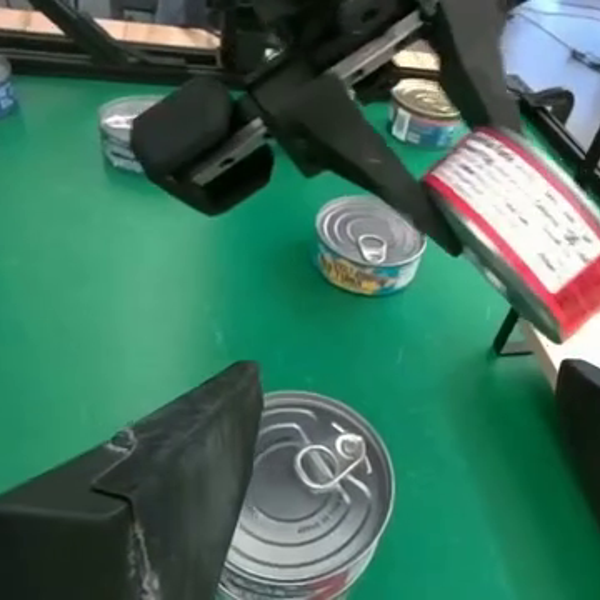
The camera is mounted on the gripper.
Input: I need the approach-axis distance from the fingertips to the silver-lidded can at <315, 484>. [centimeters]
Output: approximately 9.0 cm
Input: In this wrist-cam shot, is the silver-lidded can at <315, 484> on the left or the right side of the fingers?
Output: left
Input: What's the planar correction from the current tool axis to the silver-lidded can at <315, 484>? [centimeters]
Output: 3.2 cm to the left, 9.9 cm down
